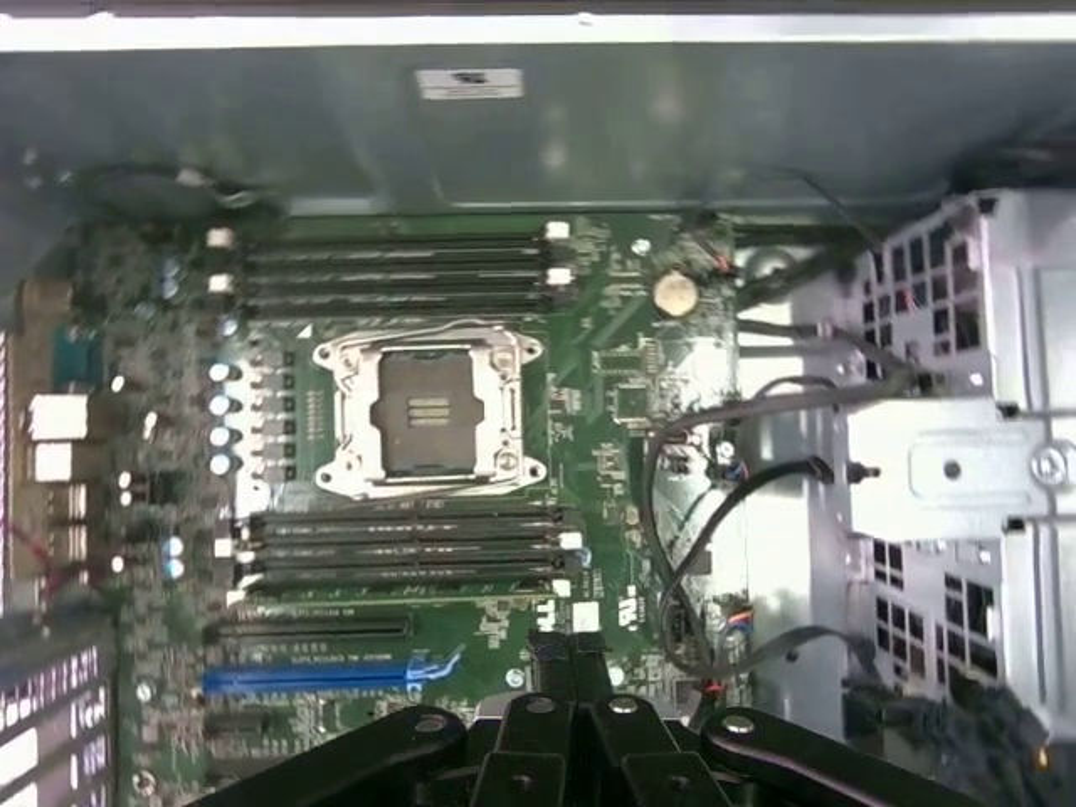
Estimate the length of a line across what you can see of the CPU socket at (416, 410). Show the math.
Real span ≈ 8.4 cm
Edges: (334, 414), (521, 407)
Apparent span = sqrt((521 - 334)^2 + (414 - 407)^2) = 187 px
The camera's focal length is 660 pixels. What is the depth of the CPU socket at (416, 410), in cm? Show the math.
Distance from the camera = focal length * real span / apparent span = 660 * 8.4 / 187 = 29.6 cm
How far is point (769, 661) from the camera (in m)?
0.30
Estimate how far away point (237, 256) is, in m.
0.29
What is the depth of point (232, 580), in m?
0.29
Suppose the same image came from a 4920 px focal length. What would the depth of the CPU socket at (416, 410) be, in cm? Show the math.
Distance from the camera = focal length * real span / apparent span = 4920 * 8.4 / 187 = 221.0 cm
